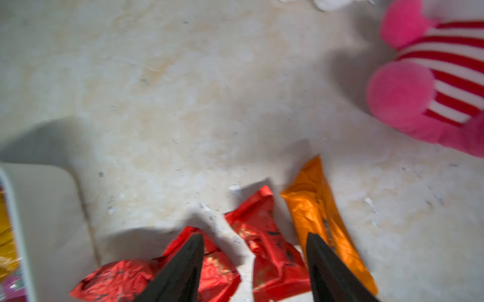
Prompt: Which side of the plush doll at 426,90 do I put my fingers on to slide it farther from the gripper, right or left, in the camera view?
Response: left

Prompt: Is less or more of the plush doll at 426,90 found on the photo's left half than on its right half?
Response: less

